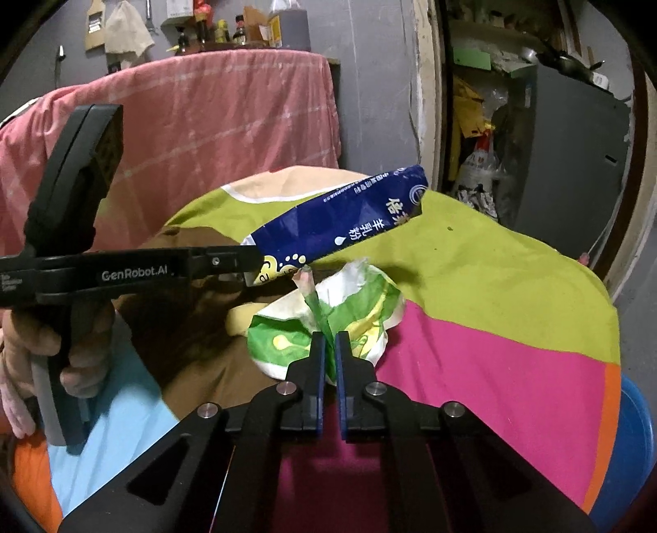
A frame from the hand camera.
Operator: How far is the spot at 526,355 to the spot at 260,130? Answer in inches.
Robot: 17.8 inches
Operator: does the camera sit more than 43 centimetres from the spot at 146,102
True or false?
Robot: false
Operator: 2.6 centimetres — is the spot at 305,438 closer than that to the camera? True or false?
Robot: false
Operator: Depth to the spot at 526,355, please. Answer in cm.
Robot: 11.1 centimetres
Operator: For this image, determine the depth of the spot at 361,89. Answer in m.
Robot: 0.518 metres
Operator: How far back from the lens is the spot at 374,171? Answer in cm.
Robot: 65.8 centimetres
